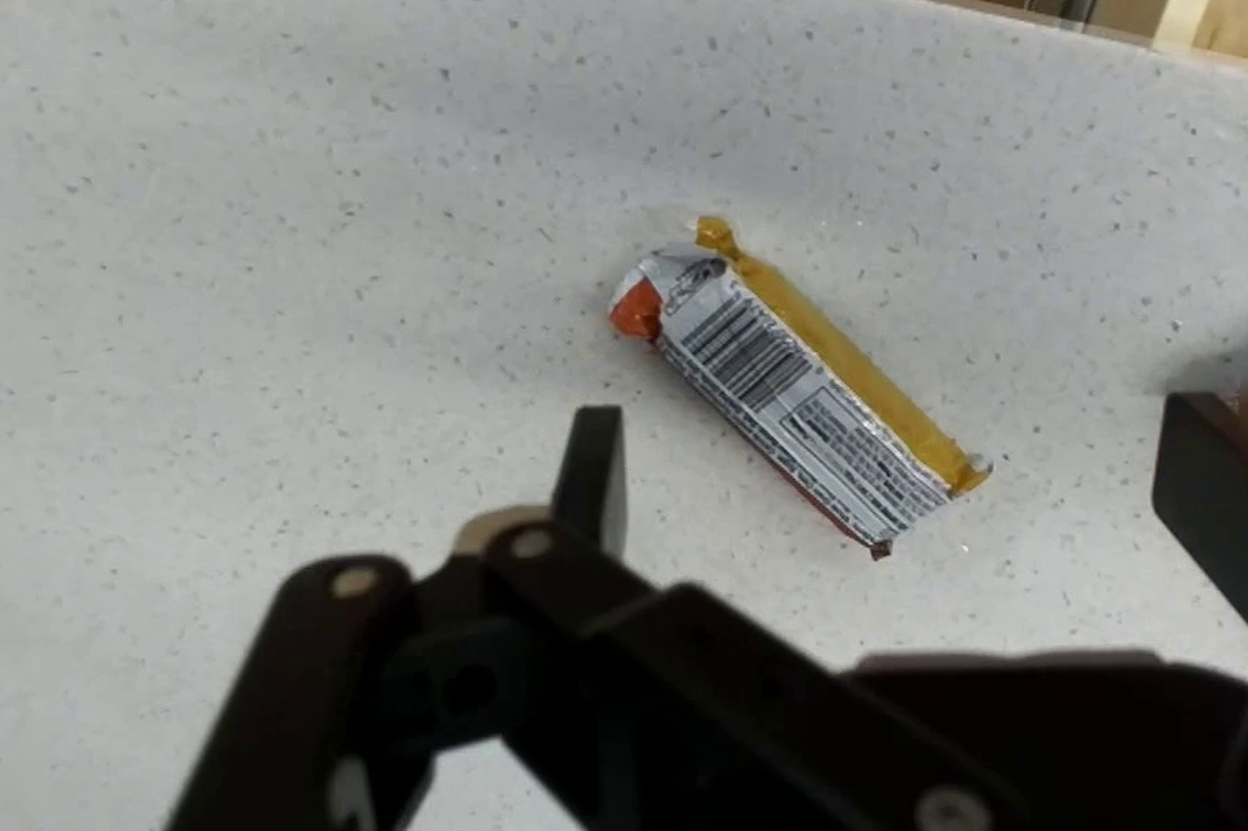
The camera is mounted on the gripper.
1. Quick one: is the wrapped bar under 6.3 cm wide? Format: JSON
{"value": true}
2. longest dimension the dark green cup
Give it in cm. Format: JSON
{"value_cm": null}
